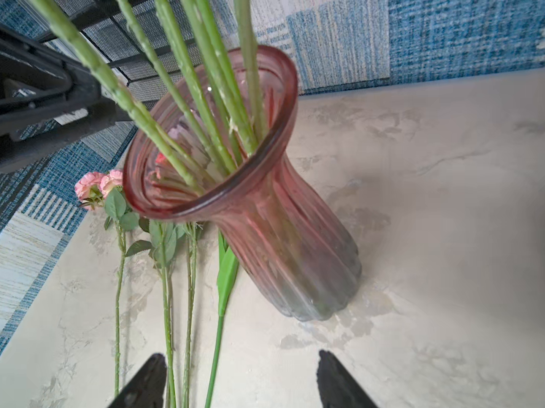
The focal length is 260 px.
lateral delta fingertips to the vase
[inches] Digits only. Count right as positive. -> 1.4
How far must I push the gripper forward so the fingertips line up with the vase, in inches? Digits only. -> 3.6
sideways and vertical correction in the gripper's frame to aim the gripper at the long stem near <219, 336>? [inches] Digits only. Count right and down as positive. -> -1.1, 6.4
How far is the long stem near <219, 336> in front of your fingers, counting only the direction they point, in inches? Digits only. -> 6.3
